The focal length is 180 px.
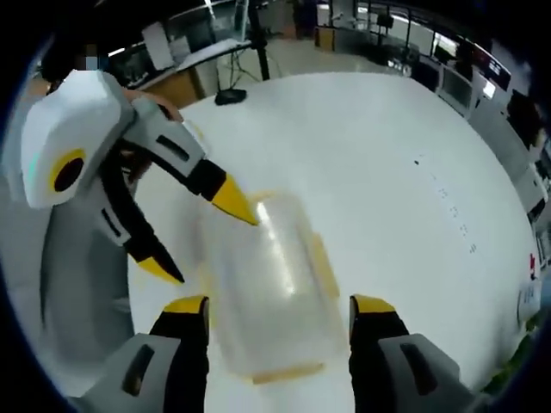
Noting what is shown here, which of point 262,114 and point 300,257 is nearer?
point 300,257

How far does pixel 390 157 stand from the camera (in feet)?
0.958

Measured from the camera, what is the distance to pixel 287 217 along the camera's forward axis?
0.830 ft

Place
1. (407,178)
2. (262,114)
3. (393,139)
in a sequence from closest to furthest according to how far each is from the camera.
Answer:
(407,178) < (393,139) < (262,114)

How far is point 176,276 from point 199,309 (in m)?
0.092

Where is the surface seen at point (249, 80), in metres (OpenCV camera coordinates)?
(-0.169, -0.747, 0.832)

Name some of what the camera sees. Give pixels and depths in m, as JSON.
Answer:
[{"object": "container", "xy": [270, 292], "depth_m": 0.206}]

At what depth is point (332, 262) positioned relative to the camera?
21.6cm

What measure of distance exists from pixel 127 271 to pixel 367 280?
0.386m

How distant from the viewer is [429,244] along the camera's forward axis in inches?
8.10

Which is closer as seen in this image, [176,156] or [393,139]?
[176,156]

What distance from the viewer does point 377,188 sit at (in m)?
0.261

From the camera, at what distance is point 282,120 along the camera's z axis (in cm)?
36.7

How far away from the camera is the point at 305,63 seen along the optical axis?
2.079 m

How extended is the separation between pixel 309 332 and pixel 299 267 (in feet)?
0.276

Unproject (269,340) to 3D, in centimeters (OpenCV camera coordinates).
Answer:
(-1.1, 15.3, 17.7)

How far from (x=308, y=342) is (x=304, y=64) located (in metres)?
3.080

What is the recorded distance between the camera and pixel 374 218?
0.238 meters
